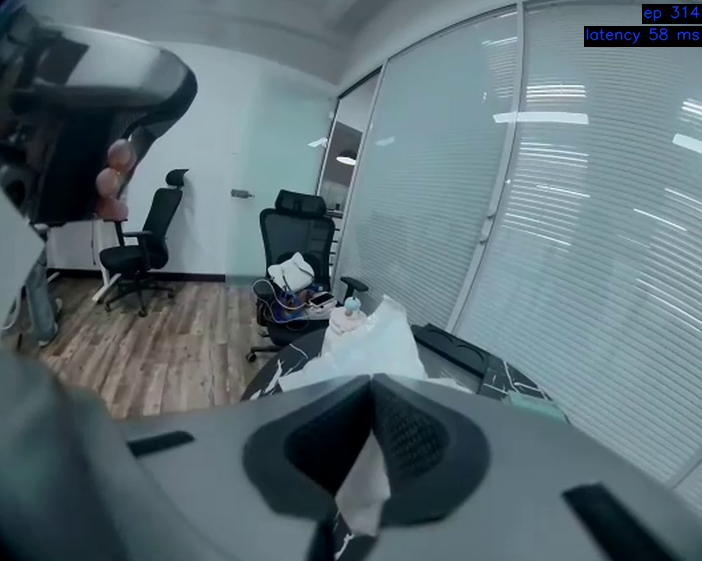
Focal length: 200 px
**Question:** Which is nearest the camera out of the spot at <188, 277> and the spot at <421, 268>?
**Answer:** The spot at <421, 268> is closer.

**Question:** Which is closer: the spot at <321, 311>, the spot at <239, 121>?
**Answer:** It's the spot at <321, 311>.

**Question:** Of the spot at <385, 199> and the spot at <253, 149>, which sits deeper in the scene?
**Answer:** Farther: the spot at <253, 149>

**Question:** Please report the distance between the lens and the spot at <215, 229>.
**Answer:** Estimated at 1.93 meters.

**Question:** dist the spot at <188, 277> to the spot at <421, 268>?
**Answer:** That's roughly 2.43 meters.

